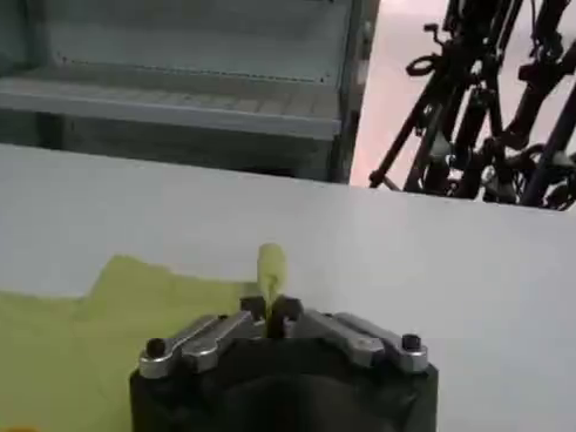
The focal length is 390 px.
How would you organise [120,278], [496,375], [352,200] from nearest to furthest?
[496,375]
[120,278]
[352,200]

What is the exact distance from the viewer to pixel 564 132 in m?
0.891

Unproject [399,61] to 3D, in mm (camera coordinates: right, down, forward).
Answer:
(297, -413, 1069)

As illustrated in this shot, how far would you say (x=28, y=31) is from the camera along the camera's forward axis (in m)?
1.087

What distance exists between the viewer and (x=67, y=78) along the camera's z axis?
99.3 centimetres

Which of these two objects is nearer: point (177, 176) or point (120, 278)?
point (120, 278)

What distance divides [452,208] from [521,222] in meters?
0.055

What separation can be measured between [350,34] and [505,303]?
37.33 inches

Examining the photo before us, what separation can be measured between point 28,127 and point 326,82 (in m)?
0.919

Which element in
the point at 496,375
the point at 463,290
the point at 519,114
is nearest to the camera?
the point at 496,375

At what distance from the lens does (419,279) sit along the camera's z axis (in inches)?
10.10

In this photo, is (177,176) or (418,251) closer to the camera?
(418,251)

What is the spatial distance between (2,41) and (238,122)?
74.8cm

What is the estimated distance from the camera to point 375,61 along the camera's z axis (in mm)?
1078

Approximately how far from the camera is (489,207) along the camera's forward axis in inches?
14.37

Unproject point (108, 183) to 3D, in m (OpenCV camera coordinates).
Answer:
(-0.164, -0.029, 0.344)

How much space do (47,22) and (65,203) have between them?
1.115 meters

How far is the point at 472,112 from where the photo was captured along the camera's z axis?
2.518 feet

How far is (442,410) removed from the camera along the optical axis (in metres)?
0.174

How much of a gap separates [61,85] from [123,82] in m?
0.149

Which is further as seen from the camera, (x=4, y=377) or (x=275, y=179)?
(x=275, y=179)

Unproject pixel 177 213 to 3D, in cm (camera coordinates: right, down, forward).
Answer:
(-8.9, -0.2, 30.7)

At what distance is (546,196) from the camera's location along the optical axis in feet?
3.177
